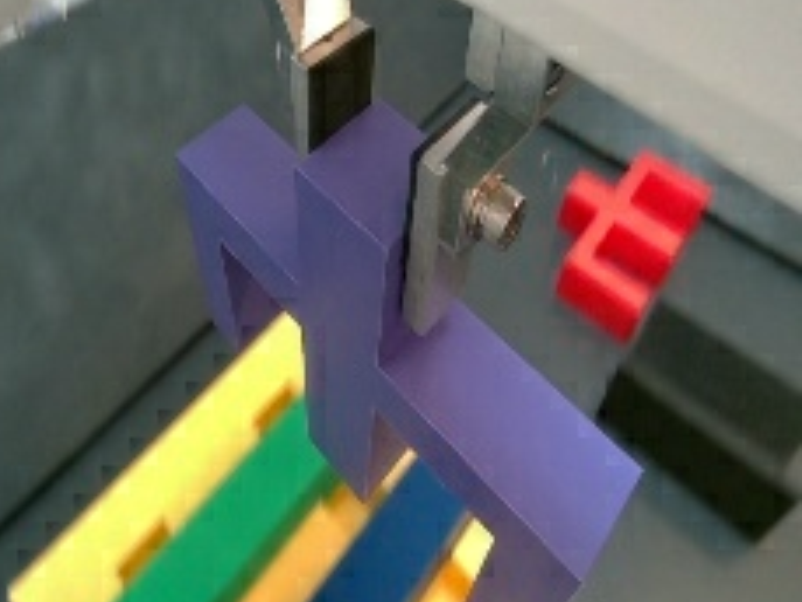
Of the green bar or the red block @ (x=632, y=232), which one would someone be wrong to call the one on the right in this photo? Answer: the green bar
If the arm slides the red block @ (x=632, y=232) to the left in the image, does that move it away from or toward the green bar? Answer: toward
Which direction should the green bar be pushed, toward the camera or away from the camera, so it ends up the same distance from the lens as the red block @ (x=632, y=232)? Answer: away from the camera
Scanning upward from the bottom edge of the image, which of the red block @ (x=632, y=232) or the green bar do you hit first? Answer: the green bar
